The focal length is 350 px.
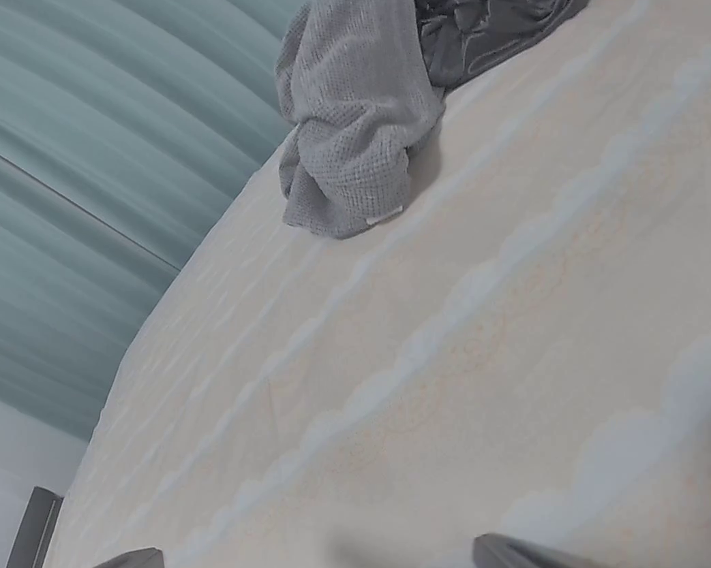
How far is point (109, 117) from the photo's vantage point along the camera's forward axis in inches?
44.66

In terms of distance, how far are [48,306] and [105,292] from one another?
36.2cm

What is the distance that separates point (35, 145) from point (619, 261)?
5.783 ft

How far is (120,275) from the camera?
1.42m

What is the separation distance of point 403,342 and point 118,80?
1507 millimetres

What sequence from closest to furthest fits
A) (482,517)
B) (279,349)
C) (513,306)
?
(482,517) < (513,306) < (279,349)

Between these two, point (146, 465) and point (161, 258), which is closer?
point (146, 465)

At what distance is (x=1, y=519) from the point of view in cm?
123.5

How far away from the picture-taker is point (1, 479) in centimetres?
132.3

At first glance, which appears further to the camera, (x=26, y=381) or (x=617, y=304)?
(x=26, y=381)

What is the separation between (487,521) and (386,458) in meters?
0.04

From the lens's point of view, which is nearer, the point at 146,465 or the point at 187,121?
the point at 146,465

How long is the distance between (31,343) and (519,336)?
2.30m

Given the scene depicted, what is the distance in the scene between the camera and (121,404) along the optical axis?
612 millimetres

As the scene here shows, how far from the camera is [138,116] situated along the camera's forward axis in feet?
3.82

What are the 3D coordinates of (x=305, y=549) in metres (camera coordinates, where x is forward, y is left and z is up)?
(0.104, 0.016, -0.096)

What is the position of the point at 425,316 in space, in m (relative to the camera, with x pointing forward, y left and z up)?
(0.143, -0.028, -0.012)

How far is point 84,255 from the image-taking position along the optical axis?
4.399 ft

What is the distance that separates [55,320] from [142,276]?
60.9 centimetres

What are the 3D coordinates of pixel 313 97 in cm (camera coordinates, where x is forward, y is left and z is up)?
(21.7, 2.4, 11.8)

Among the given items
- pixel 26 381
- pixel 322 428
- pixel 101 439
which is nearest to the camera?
pixel 322 428

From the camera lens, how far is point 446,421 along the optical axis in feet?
0.34

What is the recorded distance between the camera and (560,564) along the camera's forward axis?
0.188 ft
